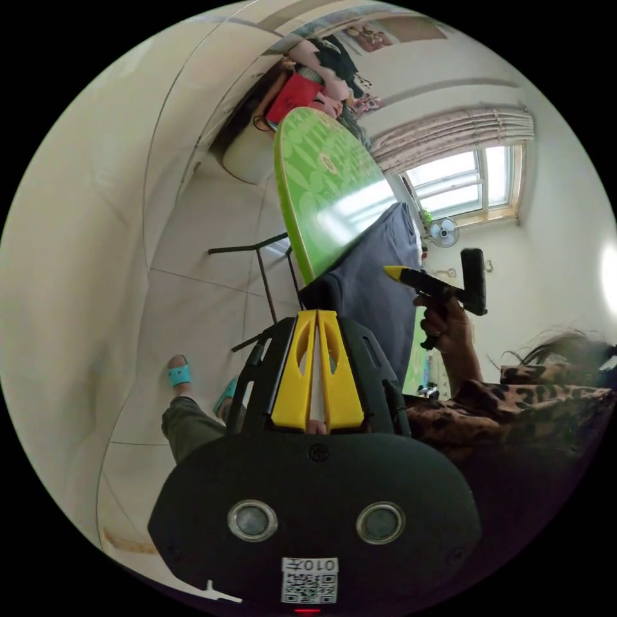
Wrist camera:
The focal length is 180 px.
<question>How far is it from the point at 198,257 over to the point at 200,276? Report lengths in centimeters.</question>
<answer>10.4 centimeters</answer>
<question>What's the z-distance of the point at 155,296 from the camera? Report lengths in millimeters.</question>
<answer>616 millimeters</answer>
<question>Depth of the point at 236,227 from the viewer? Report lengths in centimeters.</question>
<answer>100.3 centimeters</answer>
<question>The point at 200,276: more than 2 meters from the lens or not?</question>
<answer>Nope</answer>
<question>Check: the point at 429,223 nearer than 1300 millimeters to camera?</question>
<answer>Nope</answer>
